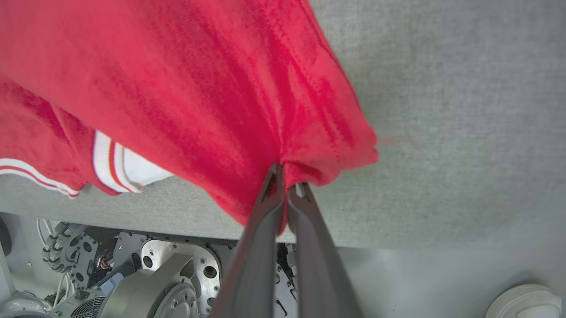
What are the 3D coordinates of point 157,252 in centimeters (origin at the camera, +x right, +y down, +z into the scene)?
(-25.6, 19.7, 43.8)

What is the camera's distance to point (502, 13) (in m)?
0.09

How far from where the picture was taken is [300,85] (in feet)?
0.35

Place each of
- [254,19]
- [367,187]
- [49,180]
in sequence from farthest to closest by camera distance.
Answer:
1. [49,180]
2. [367,187]
3. [254,19]

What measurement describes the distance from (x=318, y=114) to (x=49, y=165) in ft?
0.64

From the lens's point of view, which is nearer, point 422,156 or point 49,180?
point 422,156

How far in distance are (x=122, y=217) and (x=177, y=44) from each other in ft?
0.47

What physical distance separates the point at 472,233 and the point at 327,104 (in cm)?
11.3

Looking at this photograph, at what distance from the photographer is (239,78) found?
10.9 cm

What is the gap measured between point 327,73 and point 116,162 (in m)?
0.13

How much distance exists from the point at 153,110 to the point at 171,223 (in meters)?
0.09

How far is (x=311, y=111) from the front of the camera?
0.346 ft

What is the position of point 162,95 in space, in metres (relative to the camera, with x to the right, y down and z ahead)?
(-0.061, -0.032, 0.111)

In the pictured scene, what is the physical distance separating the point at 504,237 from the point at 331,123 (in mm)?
121

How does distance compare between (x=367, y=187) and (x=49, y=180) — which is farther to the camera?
(x=49, y=180)

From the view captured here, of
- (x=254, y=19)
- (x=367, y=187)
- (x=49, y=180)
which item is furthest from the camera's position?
(x=49, y=180)

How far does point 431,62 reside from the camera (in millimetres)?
100

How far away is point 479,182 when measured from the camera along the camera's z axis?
0.370 feet

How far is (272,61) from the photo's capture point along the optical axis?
0.10 meters

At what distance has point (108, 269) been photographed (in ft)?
1.66

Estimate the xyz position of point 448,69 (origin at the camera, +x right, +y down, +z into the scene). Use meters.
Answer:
(0.078, -0.041, 0.099)

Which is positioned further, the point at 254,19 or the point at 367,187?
the point at 367,187

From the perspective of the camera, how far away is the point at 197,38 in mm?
105
